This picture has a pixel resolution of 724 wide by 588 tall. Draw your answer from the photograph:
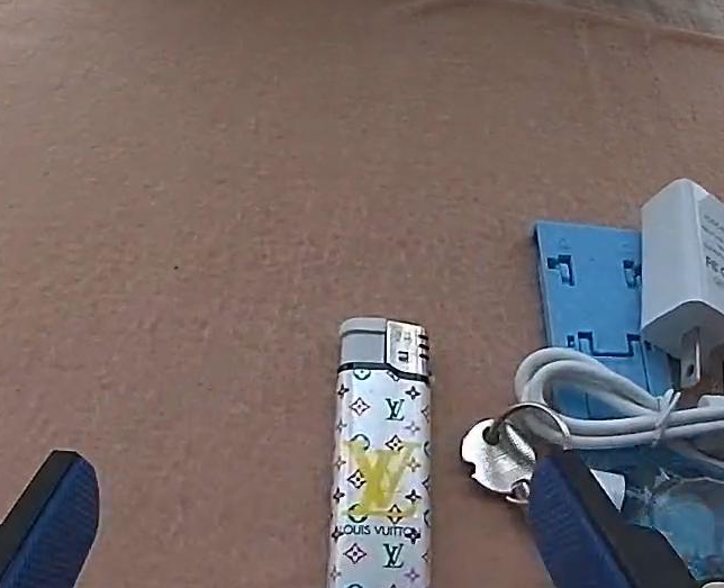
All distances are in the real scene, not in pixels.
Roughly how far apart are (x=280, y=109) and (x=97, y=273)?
8.2 cm

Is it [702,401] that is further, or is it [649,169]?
[649,169]

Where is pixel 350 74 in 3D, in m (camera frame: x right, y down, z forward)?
(-0.004, -0.077, 0.233)

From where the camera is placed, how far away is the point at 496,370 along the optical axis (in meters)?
0.178

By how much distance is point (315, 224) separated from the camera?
0.197m

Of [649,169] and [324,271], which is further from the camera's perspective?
[649,169]

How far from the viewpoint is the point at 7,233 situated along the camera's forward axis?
185mm

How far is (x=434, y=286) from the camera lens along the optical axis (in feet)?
0.622

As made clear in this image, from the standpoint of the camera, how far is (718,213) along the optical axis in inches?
7.22

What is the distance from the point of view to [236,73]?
229 millimetres

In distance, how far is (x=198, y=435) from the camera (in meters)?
0.160

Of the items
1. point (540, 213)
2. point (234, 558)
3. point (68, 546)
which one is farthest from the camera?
point (540, 213)

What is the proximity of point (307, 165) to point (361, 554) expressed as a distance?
118mm

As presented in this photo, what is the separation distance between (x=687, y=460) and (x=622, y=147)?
0.388 ft

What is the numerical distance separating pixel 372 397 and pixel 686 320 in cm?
8.4

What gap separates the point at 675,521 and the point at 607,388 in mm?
37

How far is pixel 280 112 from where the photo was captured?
22.0 centimetres

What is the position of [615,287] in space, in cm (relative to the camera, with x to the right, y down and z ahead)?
(7.2, -0.2, 18.8)

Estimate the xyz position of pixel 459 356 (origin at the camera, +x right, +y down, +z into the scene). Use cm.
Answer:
(2.5, 1.6, 17.9)

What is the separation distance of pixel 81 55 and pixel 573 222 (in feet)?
0.598

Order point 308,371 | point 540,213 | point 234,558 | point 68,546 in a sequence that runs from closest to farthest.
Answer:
point 68,546, point 234,558, point 308,371, point 540,213

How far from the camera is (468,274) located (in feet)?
0.632

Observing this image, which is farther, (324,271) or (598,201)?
(598,201)
